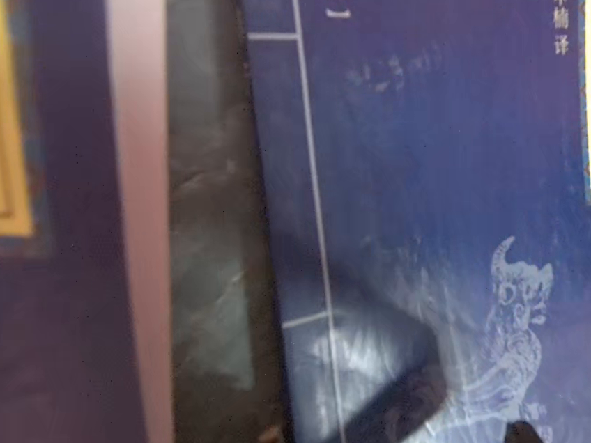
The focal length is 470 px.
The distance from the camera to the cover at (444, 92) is 4.0 in.
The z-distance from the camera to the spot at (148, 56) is 3.5 in.
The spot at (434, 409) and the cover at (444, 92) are 2.8 in apart.
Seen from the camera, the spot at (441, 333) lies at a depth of 4.3 in.
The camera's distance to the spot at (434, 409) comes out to 4.4 in.
